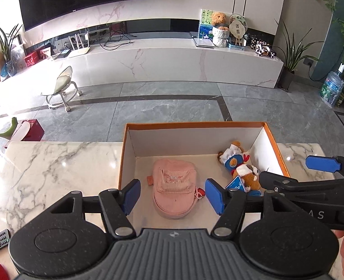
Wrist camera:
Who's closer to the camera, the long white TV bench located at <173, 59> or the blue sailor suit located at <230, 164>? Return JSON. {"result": "blue sailor suit"}
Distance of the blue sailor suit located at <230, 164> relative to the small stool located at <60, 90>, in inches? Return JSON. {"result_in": 48.8}
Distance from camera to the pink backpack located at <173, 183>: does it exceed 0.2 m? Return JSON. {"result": true}
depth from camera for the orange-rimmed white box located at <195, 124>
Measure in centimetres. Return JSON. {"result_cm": 32.3}
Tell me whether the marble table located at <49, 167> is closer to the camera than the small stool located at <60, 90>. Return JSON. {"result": true}
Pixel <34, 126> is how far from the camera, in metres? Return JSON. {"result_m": 0.602}
